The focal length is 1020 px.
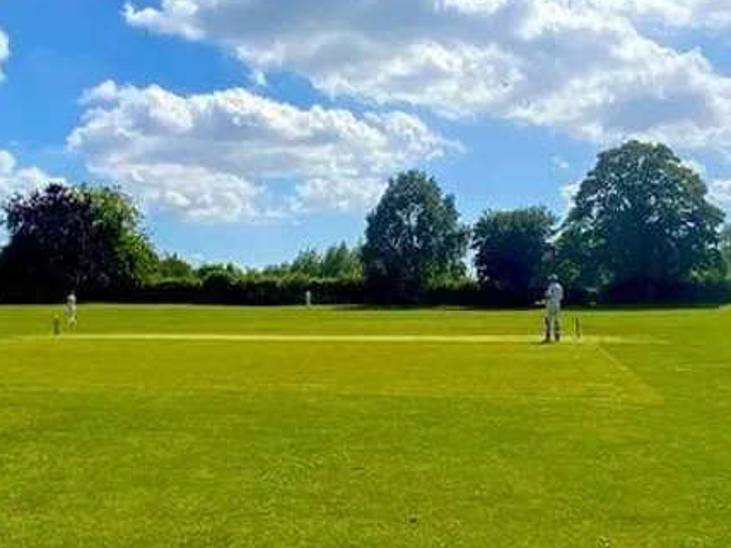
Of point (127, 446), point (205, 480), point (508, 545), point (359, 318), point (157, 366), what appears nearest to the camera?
point (508, 545)

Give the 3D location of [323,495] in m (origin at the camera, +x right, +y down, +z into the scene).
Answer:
(-0.44, 2.33, 10.73)

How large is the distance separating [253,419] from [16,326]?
4086cm

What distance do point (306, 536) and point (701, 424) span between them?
863 centimetres

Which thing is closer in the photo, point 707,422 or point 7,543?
point 7,543

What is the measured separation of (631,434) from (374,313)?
64.1m

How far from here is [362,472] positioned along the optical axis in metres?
11.9

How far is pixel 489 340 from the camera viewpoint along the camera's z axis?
125 ft

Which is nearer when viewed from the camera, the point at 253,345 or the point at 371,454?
the point at 371,454

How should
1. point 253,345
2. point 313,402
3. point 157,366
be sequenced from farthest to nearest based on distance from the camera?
point 253,345 > point 157,366 > point 313,402

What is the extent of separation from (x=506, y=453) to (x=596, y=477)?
66.4 inches

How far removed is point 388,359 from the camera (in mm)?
28124

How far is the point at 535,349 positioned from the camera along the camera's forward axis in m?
33.0

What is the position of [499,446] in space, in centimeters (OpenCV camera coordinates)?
(179, 230, 1363)

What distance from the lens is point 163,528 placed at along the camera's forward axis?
9536 millimetres

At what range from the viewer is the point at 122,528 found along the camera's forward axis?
31.3 feet

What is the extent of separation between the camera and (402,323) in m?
56.6

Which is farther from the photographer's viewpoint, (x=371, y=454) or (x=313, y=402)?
(x=313, y=402)

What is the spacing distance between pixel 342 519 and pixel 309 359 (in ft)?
60.0

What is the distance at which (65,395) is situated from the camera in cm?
1903

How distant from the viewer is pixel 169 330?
160 feet

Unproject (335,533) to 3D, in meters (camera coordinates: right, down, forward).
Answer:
(-0.27, 2.37, 9.30)

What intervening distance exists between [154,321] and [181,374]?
125 ft
